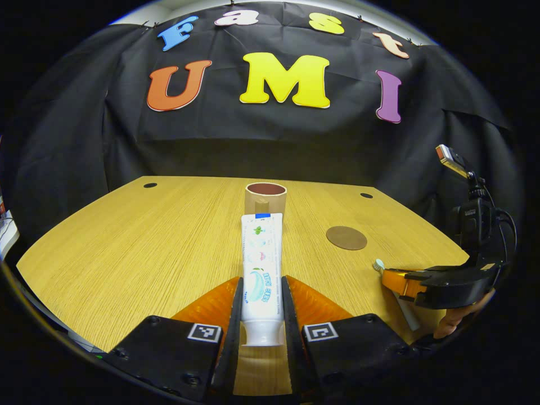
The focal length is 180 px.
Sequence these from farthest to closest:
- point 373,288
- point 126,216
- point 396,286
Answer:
point 126,216 > point 373,288 > point 396,286

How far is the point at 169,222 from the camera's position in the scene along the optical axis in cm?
33.5

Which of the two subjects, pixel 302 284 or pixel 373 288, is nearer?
pixel 302 284

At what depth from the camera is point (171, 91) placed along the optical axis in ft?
1.619

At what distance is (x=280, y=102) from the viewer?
1.784 ft

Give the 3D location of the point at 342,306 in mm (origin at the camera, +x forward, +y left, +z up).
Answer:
(183, -95, -151)

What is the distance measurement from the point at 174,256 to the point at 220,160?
47.0 centimetres

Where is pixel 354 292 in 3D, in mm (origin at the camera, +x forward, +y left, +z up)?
(205, -121, -143)

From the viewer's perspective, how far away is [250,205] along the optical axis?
0.287 metres

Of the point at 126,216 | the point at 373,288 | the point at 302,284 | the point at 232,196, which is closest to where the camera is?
the point at 302,284

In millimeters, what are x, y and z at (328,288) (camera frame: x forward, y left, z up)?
(215, -83, -135)

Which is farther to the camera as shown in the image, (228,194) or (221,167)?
(221,167)

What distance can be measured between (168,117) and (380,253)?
809mm

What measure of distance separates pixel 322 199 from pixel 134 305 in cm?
52.9

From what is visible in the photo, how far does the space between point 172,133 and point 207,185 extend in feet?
0.943

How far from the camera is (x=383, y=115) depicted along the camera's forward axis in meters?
0.540

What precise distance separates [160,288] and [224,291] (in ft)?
0.449

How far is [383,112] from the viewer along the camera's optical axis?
535 mm

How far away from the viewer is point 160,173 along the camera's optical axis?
0.626 metres

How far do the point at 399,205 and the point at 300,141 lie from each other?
46.0cm

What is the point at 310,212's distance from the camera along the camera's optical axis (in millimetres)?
441

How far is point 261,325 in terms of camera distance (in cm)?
9.1

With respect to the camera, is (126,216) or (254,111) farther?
(254,111)
